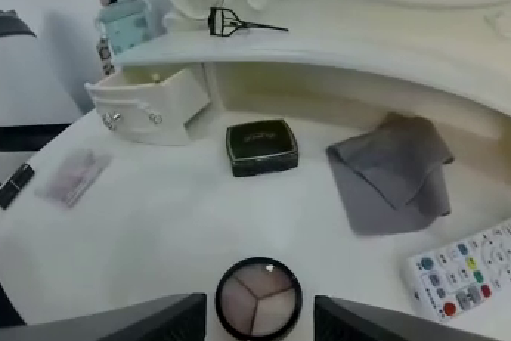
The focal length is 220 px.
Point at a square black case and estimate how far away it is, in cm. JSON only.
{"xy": [262, 148], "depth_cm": 20.5}
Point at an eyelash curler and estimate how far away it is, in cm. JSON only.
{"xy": [239, 22], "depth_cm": 24.2}
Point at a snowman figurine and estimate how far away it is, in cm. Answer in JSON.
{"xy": [123, 6], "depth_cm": 26.8}
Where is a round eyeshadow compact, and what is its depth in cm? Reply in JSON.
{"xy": [257, 301], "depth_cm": 11.7}
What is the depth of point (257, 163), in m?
0.199
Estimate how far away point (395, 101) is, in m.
0.250
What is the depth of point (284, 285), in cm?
12.2
